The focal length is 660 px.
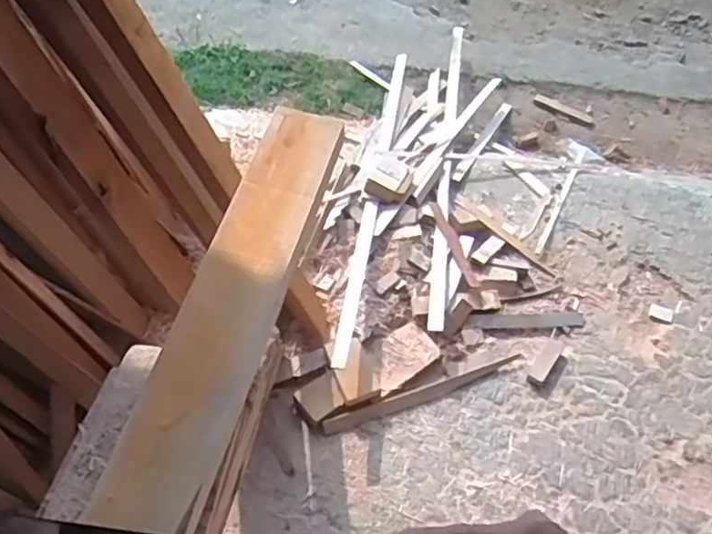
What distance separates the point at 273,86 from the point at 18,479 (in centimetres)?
144.8

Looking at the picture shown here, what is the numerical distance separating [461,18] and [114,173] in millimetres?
1912

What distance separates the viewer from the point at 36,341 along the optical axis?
1.084 metres

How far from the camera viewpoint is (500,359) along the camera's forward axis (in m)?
1.462

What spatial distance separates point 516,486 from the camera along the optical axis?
1285 millimetres

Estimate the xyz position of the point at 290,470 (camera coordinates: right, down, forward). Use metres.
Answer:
(-0.129, 0.406, 1.299)

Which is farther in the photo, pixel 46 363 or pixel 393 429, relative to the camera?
pixel 393 429

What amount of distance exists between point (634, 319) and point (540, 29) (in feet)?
4.572

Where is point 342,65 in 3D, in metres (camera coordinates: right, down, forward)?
(-0.040, -0.663, 2.219)

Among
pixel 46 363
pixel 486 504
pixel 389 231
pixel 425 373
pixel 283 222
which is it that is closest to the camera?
pixel 283 222

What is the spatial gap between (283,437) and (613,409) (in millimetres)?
712

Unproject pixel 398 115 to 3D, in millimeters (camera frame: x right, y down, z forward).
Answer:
(126, -434, 1909)

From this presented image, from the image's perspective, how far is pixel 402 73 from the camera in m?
2.106

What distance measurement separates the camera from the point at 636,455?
1329 millimetres

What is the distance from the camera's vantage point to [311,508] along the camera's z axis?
125.7 centimetres

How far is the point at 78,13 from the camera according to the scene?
2.980ft

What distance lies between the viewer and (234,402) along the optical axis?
0.556 meters

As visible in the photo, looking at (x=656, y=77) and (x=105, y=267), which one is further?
(x=656, y=77)

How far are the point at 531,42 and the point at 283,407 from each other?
5.657ft

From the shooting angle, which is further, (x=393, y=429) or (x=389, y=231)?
(x=389, y=231)

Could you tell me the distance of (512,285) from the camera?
5.112 feet

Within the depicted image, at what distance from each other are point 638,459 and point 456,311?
498mm

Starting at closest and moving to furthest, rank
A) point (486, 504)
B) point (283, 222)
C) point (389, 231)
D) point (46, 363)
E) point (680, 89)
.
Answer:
point (283, 222) < point (46, 363) < point (486, 504) < point (389, 231) < point (680, 89)
